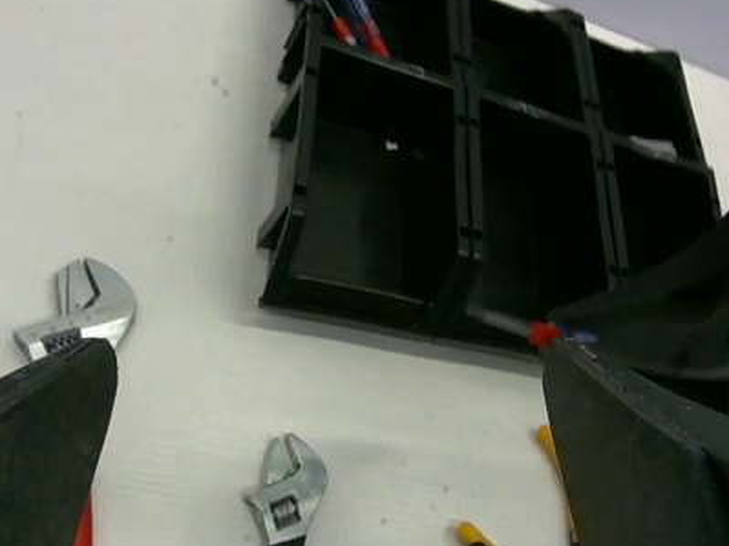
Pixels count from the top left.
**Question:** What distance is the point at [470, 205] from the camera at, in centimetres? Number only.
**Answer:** 46.4

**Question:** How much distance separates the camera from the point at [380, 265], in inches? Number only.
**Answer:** 20.0

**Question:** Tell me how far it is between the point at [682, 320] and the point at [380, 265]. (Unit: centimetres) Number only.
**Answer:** 27.0

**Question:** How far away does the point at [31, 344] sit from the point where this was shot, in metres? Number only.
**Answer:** 0.376

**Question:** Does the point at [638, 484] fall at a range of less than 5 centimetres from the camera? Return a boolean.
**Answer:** false

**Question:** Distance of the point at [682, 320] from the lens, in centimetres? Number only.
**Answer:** 25.9

